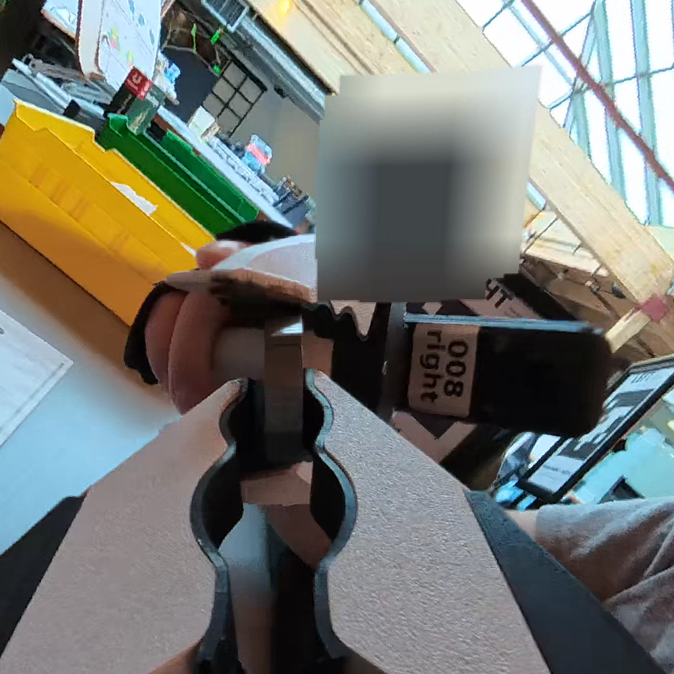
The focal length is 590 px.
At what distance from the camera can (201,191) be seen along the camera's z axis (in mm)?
1086

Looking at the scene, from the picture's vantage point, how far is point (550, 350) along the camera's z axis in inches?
9.58

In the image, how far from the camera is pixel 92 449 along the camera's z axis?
0.37m

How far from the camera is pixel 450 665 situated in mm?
65

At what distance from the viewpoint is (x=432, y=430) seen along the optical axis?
2.545ft

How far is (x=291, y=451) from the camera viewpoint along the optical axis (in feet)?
0.41

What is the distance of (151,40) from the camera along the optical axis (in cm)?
158.1

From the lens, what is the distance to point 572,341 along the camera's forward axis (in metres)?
0.24

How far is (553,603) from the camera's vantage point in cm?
7.4
